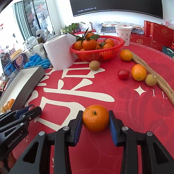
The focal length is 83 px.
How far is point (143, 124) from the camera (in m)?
0.107
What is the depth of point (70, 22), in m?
1.352
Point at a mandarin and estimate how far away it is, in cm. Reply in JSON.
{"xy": [95, 118], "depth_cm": 9.3}
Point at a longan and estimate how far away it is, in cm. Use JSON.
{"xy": [151, 80], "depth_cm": 13.6}
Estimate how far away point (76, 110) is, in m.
0.141
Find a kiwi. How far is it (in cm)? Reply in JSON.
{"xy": [94, 65], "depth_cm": 19.1}
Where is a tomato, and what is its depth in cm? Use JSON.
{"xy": [123, 74], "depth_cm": 16.0}
